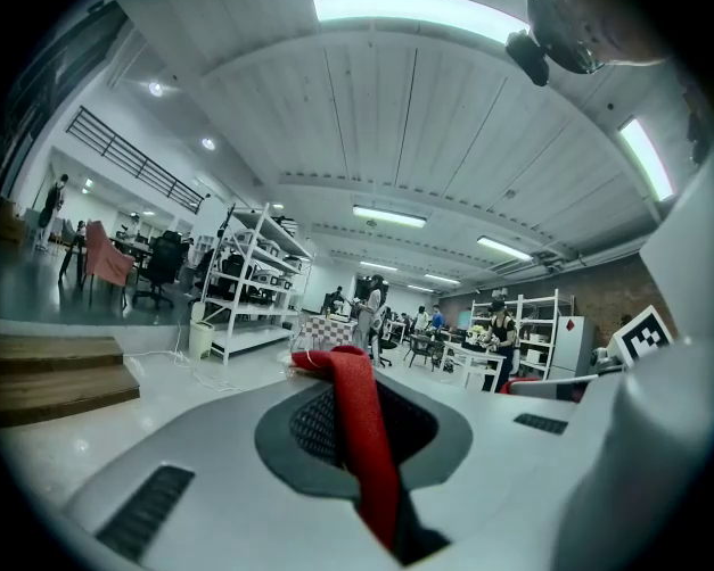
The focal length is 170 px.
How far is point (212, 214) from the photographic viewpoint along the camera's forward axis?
558.5 cm

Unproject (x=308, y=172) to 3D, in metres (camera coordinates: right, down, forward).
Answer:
(-0.790, -1.838, 2.428)

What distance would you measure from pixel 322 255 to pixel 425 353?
4077mm

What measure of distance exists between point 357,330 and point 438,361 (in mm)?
2661

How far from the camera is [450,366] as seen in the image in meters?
3.586

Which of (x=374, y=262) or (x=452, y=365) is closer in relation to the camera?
(x=452, y=365)

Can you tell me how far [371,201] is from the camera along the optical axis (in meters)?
2.937

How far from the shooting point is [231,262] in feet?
8.128

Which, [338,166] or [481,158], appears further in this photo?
[338,166]

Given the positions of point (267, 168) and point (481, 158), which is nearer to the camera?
point (481, 158)

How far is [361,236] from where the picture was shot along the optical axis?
4345mm

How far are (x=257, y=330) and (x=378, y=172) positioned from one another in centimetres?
322.5

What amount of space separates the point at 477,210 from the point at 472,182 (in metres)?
0.580

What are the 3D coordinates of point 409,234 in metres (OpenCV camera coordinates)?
(1.233, -1.193, 3.866)

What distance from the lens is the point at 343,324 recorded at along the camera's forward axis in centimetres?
225.3

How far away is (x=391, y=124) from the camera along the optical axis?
1403 mm

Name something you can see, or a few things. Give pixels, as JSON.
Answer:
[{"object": "red strip", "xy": [359, 431]}]

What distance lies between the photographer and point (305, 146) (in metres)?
1.887
